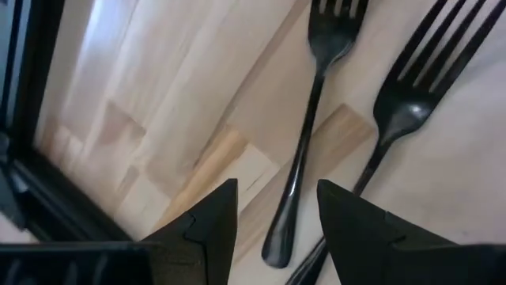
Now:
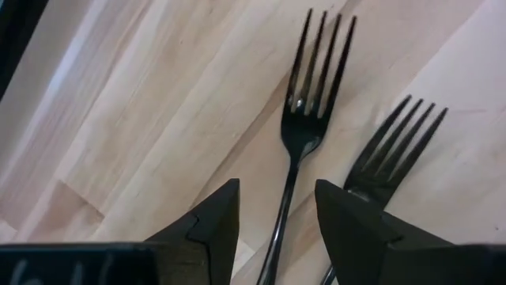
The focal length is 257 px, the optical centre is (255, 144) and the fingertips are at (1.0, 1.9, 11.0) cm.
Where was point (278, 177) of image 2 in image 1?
[304, 85]
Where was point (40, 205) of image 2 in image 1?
[97, 121]
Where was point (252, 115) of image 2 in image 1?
[279, 18]
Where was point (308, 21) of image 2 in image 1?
out of view
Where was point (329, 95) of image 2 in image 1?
out of view
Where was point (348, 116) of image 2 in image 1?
[387, 11]
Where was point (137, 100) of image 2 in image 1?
[167, 13]
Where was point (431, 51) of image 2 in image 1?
out of view
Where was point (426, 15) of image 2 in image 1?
out of view
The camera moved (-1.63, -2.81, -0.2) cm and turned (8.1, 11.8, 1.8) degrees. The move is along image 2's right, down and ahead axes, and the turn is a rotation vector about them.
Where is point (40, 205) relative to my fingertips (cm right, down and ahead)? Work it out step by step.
Match in image 1: (97, 121)
Lens distortion: small
Corrected for the turn = (97, 121) rotated by (-8.1, -11.8, -1.8) degrees = (12, 163)
Disparity in y = 163 - 205 = -42 px
Pixels from centre = 163 - 144 = 19 px
Depth = (focal length * move down - pixels from centre * move ahead) / disparity = (257 * (-2.81) - 19 * (-0.2)) / (-42) = (-722.17 - (-3.8)) / (-42) = -718.37 / (-42) = 17.1 cm
Right of the camera: about -14.5 cm
Down from the camera: about 4.1 cm
From the fingertips = (right, down, depth) - fingertips = (-14.5, 4.1, 17.1) - (1.0, 1.9, 11.0) = (-15.5, 2.2, 6.1) cm
Between the fingers? no
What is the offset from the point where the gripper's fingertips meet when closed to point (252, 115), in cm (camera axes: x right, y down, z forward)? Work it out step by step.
Match in image 1: (279, 18)
Lens distortion: small
Corrected for the turn = (279, 18) rotated by (-8.1, -11.8, -1.8) degrees = (223, 60)
Disparity in y = 60 - 115 = -55 px
Pixels from centre = 60 - 144 = -84 px
Depth = (focal length * move down - pixels from centre * move ahead) / disparity = (257 * (-2.81) - (-84) * (-0.2)) / (-55) = (-722.17 - 16.8) / (-55) = -738.97 / (-55) = 13.4 cm
Right of the camera = (x - centre x) * depth / focal length = (252 - 255) * 13.4 / 257 = -0.2 cm
Down from the camera = (y - centre y) * depth / focal length = (115 - 144) * 13.4 / 257 = -1.5 cm
From the fingertips = (right, down, depth) - fingertips = (-0.2, -1.5, 13.4) - (1.0, 1.9, 11.0) = (-1.2, -3.4, 2.4) cm
Between the fingers? no
